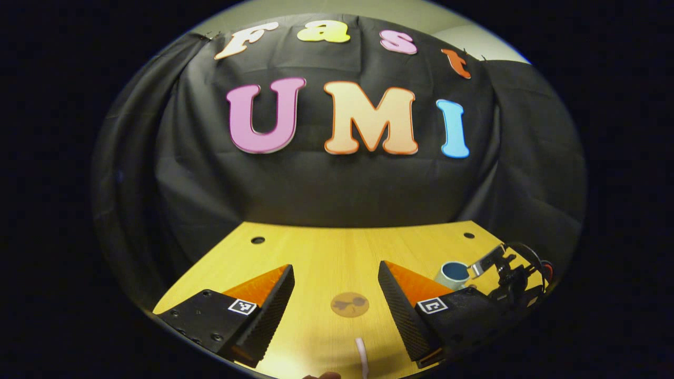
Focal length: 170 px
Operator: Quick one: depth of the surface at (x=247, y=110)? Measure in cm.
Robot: The z-distance from the camera to the surface at (x=247, y=110) is 44 centimetres.
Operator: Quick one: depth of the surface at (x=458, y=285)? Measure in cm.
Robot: The z-distance from the camera to the surface at (x=458, y=285) is 22 centimetres.
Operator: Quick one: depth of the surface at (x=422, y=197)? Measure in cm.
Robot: The z-distance from the camera to the surface at (x=422, y=197) is 59 centimetres.
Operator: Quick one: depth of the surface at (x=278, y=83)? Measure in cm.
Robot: The z-distance from the camera to the surface at (x=278, y=83) is 41 centimetres.
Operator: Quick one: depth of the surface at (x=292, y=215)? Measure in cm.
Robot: The z-distance from the camera to the surface at (x=292, y=215) is 62 centimetres.
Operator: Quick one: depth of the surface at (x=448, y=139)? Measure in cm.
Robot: The z-distance from the camera to the surface at (x=448, y=139) is 50 centimetres.
